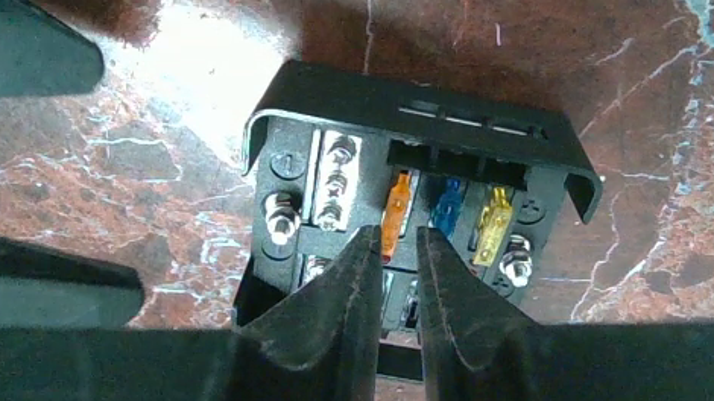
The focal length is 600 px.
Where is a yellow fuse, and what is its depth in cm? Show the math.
Pixel: (496, 217)
Endpoints: (483, 265), (503, 188)
Apparent size = √((503 − 483)² + (265 − 188)²) = 80 px
Physical size ≈ 2.2 cm
Depth = focal length × physical size / apparent size = 600 × 2.2 / 80 = 16.5 cm
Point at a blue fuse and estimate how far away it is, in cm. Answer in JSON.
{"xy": [445, 214], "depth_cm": 15.3}
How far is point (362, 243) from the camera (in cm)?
12.7
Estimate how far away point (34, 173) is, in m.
0.19
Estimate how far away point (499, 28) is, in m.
0.16
